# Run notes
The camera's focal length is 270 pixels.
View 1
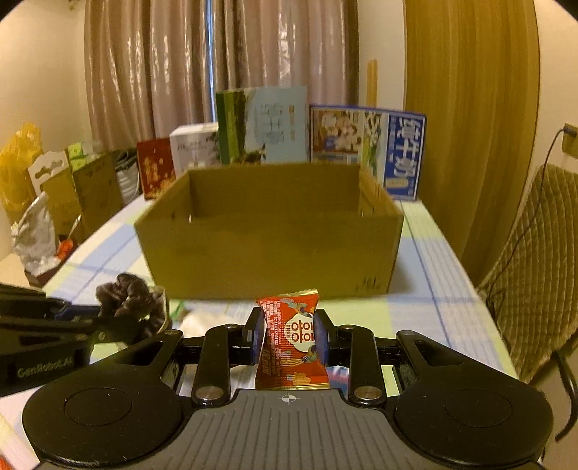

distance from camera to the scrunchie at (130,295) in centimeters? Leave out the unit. 17.1
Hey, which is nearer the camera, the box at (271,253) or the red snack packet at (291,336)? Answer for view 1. red snack packet
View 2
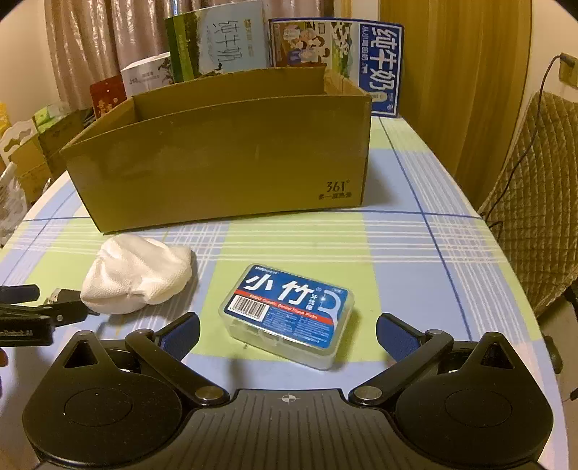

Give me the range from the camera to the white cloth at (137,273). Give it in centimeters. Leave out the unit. 19.5
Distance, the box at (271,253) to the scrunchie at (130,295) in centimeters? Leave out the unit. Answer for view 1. 18.2
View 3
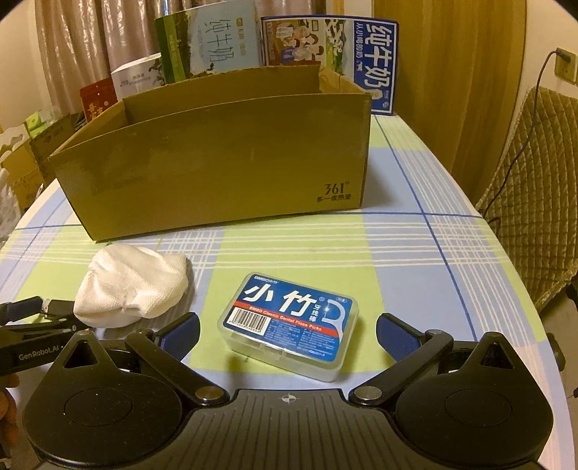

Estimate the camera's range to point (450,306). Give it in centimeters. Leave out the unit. 19.7
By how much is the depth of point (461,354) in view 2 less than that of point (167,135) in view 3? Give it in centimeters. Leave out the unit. 12.9
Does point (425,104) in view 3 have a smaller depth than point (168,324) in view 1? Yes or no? no
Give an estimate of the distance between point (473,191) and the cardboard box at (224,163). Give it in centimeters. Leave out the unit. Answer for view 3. 91.0
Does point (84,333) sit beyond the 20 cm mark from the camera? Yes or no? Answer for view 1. no
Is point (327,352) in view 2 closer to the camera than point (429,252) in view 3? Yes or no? yes
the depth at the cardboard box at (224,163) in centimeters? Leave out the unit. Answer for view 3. 23.5
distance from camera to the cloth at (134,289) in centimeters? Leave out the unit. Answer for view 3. 18.3
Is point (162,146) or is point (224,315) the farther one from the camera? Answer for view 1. point (162,146)
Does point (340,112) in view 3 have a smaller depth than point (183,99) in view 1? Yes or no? yes
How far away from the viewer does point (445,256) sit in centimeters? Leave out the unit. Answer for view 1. 44.4
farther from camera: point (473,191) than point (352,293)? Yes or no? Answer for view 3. yes
